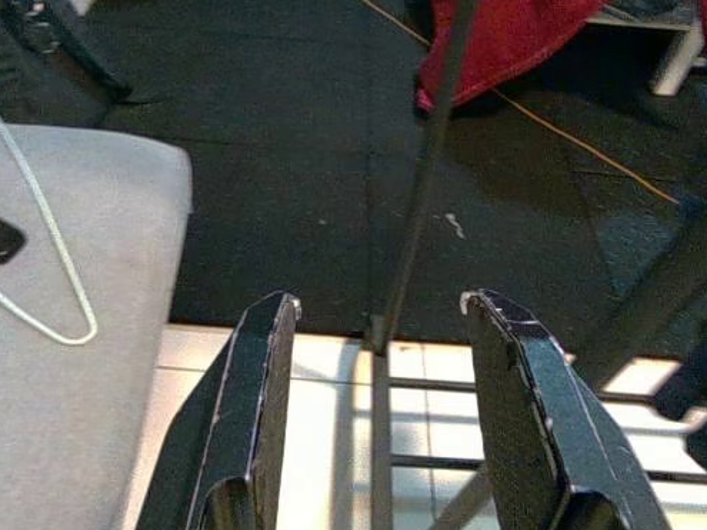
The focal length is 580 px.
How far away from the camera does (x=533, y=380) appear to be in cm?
8.0

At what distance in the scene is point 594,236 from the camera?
115.4 centimetres

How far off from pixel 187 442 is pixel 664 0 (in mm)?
1615

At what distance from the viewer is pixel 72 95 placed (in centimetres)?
111.7

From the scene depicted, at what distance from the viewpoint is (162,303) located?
0.582m

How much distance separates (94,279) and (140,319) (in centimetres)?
6.4

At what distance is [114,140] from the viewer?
70.1 cm

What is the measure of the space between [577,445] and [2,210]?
660 mm

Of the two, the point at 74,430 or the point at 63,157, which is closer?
the point at 74,430

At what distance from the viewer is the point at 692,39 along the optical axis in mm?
1362

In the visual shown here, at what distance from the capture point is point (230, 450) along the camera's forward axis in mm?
70

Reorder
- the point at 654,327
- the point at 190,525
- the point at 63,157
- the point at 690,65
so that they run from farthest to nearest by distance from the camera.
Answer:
the point at 690,65, the point at 63,157, the point at 654,327, the point at 190,525

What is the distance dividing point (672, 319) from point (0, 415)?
19.25 inches

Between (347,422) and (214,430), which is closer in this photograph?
(214,430)

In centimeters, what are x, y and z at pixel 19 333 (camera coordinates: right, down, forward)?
(-30.4, 6.2, 50.9)

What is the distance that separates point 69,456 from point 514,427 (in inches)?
18.39

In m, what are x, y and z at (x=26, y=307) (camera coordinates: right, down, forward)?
(-0.307, 0.040, 0.526)

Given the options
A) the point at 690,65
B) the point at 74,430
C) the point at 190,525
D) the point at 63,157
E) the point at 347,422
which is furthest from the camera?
the point at 690,65

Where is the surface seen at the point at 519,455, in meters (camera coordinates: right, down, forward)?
(0.023, 0.026, 0.081)

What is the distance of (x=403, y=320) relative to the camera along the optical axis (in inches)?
38.82

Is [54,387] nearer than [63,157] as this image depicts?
Yes

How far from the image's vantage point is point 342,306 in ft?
3.293

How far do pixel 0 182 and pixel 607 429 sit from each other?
700 millimetres
